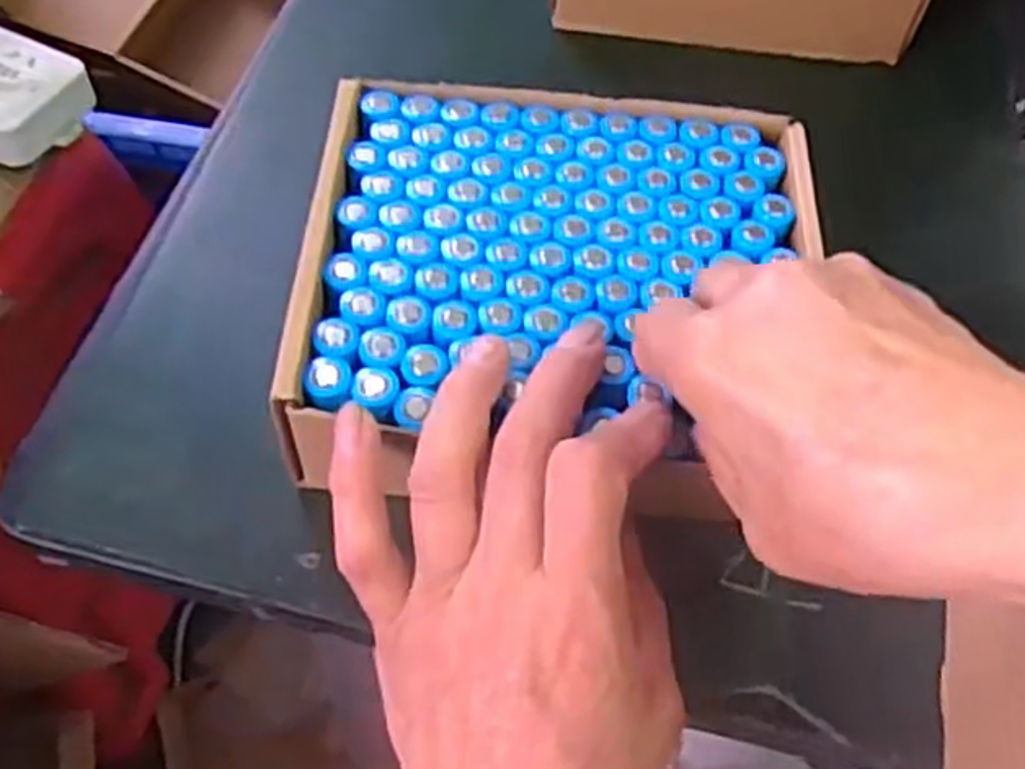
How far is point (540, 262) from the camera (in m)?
0.323
